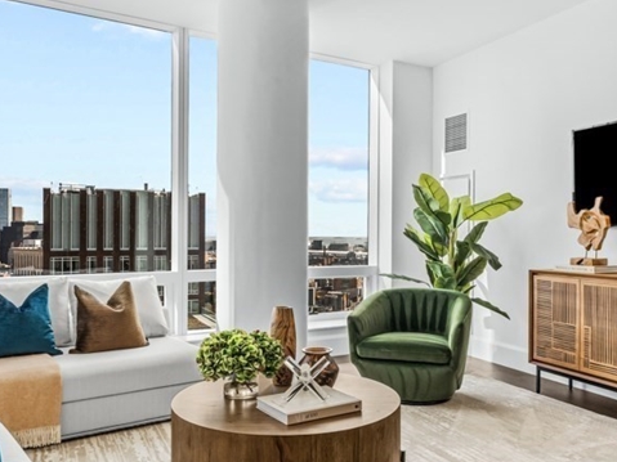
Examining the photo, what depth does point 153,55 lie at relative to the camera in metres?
5.22

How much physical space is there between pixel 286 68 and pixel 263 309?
175 centimetres

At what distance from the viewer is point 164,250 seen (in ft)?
17.1

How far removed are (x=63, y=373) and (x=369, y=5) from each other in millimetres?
3336

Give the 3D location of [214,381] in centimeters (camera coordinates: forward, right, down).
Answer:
(294, -43, 70)

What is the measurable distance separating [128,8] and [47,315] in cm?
245

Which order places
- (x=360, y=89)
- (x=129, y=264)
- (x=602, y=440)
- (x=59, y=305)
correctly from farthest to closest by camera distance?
1. (x=360, y=89)
2. (x=129, y=264)
3. (x=59, y=305)
4. (x=602, y=440)

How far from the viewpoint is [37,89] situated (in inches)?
188

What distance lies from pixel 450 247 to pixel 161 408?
2.61m

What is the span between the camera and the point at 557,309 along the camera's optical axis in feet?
14.0

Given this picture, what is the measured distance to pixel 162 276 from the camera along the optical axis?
5.18 meters

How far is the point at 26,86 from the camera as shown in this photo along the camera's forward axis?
473 cm

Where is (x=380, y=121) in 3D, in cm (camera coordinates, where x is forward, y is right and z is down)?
(629, 73, -110)

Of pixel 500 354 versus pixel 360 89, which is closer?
pixel 500 354

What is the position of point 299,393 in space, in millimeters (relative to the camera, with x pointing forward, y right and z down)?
(2653, -35, 682)

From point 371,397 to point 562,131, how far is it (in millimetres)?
3027

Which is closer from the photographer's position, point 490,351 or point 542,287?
point 542,287

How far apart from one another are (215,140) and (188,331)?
62.4 inches

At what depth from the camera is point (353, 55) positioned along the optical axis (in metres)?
6.03

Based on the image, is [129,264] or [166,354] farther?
[129,264]

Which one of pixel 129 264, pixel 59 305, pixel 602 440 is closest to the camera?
pixel 602 440

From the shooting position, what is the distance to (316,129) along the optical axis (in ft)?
19.8

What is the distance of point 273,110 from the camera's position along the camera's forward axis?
14.9 feet
